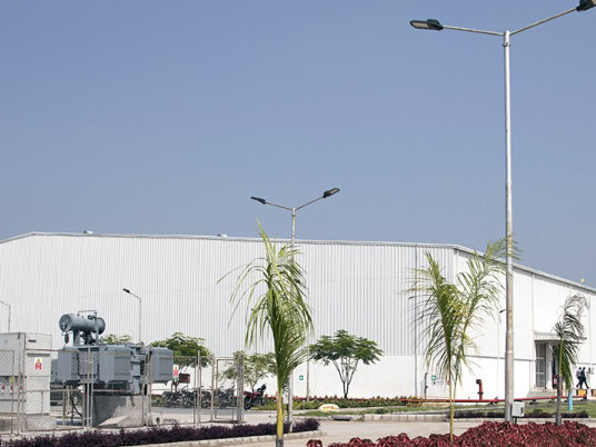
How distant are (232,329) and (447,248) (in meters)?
15.4

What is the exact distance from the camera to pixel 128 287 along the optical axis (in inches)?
2708

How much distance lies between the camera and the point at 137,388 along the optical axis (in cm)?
2897

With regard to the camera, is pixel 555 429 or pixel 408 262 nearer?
pixel 555 429

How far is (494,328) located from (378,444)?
54229 millimetres

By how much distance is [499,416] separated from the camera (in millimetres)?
39261

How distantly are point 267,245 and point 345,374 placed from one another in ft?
174

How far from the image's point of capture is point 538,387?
75.1 m

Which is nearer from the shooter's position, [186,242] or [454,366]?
[454,366]

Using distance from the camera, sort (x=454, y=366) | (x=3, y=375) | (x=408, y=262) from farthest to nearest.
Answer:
(x=408, y=262) → (x=3, y=375) → (x=454, y=366)

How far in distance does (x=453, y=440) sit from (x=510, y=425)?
2990 millimetres

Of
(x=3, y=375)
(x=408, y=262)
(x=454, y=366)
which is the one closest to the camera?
(x=454, y=366)

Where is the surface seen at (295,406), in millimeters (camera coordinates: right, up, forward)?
(-148, -9851, 51334)

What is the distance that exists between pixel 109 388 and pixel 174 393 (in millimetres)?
21712

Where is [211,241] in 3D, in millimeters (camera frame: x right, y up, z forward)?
(-6057, -1296, 67138)

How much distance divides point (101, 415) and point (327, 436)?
688cm

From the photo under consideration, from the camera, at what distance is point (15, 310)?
71.8 m

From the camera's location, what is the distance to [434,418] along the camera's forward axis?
1595 inches

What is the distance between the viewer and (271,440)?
87.8ft

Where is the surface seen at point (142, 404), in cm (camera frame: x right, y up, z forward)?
(-456, -532, 2781)

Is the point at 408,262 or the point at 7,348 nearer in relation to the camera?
the point at 7,348

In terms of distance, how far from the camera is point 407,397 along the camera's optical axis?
61.7 metres

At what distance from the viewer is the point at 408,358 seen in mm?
62417
